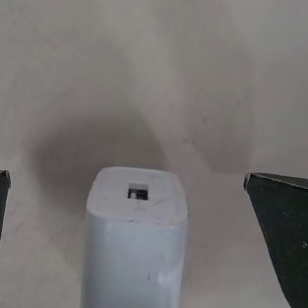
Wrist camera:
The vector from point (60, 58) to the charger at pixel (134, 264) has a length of 58 mm.
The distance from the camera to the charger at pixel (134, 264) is 86 mm.
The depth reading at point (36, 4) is 101 mm.
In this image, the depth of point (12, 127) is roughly 109 mm.
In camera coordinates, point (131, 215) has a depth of 88 mm.
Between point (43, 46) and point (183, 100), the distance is 41 mm.
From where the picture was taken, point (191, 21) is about 105 mm away.
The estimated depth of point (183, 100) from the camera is 110 mm.
